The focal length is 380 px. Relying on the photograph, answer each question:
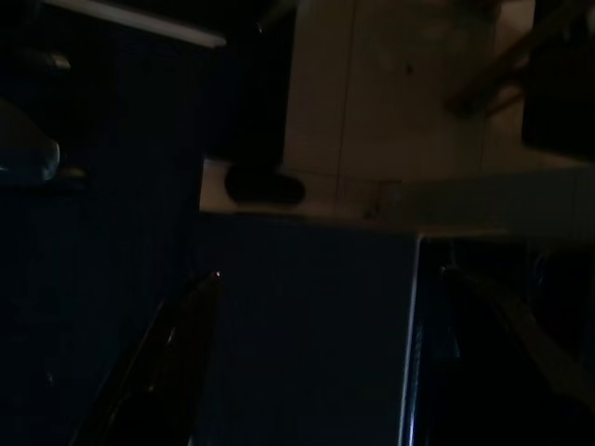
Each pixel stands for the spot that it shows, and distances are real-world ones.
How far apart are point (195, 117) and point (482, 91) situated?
1.976ft

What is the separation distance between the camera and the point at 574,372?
0.216ft

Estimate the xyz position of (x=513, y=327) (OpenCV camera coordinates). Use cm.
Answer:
(4.4, 2.2, 7.6)

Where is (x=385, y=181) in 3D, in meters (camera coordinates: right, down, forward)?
(0.188, -0.080, 0.812)

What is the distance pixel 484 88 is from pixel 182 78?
619 mm

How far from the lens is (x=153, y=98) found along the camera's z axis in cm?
65.1

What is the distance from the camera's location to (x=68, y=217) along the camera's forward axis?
613 mm

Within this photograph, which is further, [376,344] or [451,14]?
[451,14]

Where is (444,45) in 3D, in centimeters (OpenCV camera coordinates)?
(33.8, -39.7, 86.3)

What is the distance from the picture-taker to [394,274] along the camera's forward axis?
0.288m

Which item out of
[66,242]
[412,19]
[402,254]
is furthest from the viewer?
[412,19]

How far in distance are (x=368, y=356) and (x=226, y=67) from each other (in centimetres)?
59.4

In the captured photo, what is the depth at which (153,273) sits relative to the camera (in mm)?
651

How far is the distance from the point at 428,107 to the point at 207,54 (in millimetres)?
489

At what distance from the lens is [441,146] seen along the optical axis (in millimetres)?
856

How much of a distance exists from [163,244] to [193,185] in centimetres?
11.7

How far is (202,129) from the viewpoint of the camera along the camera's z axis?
2.239 feet

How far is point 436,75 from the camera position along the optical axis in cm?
85.6

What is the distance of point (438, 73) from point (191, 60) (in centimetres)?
54.6

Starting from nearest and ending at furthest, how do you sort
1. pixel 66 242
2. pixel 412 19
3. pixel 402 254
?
pixel 402 254 → pixel 66 242 → pixel 412 19

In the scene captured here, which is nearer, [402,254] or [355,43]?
[402,254]

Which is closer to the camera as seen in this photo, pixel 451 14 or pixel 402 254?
pixel 402 254

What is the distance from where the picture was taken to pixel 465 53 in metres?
0.875
